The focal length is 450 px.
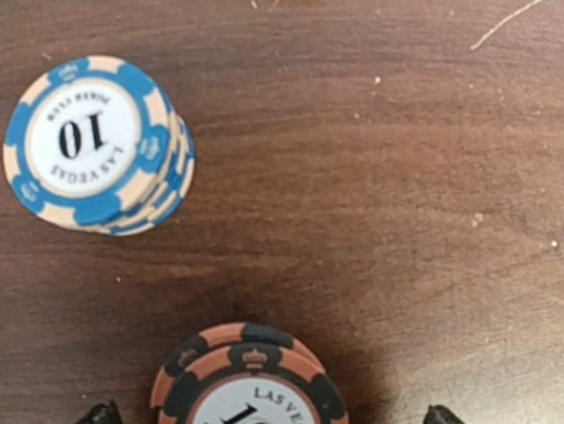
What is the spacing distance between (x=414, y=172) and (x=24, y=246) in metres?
0.112

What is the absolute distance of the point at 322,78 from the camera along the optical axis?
0.127 m

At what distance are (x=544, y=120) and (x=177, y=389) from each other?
134 mm

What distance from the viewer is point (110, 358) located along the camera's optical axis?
108 mm

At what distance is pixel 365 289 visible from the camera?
0.116 m

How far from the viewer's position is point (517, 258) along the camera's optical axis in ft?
0.394

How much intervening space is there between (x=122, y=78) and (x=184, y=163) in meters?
0.027

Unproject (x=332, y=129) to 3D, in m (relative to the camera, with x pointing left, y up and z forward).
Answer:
(-0.014, 0.023, 0.124)

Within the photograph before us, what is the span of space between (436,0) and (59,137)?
124mm

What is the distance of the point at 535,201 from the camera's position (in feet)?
0.407

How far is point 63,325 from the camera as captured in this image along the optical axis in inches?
4.30

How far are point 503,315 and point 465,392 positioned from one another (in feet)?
0.079

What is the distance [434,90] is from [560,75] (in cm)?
5.3

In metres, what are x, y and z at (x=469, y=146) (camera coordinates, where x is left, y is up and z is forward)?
(-0.056, 0.019, 0.126)

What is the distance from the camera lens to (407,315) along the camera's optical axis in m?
0.115

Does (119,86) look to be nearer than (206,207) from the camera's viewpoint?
Yes

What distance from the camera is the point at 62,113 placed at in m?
0.091

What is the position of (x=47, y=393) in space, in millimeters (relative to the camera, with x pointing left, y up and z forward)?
(64, -50, 105)

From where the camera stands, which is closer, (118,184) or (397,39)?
(118,184)

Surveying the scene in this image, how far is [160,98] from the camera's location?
94mm

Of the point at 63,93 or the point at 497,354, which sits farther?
the point at 497,354
